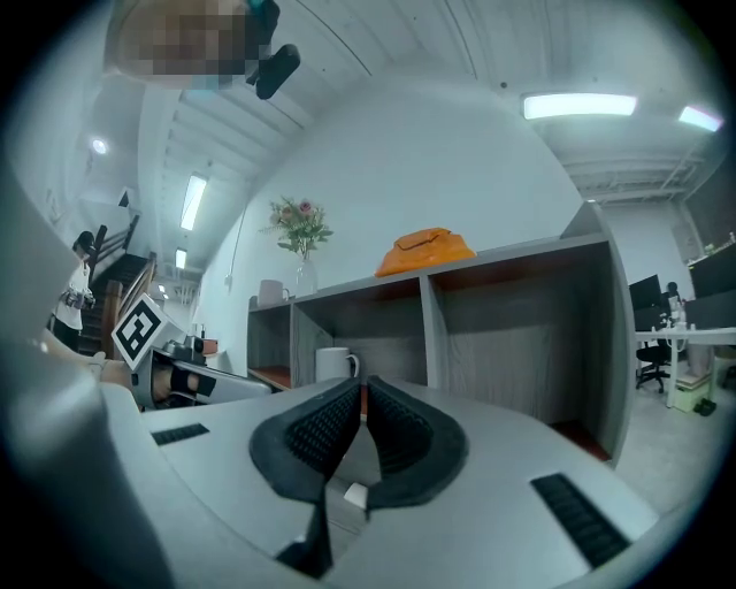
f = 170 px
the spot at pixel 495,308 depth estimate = 27.2 centimetres
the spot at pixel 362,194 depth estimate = 53.2 centimetres
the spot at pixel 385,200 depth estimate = 47.1 centimetres
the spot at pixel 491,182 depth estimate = 30.9 centimetres
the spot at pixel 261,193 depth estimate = 130.4 centimetres
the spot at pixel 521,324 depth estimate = 24.2 centimetres
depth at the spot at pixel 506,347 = 25.0 centimetres
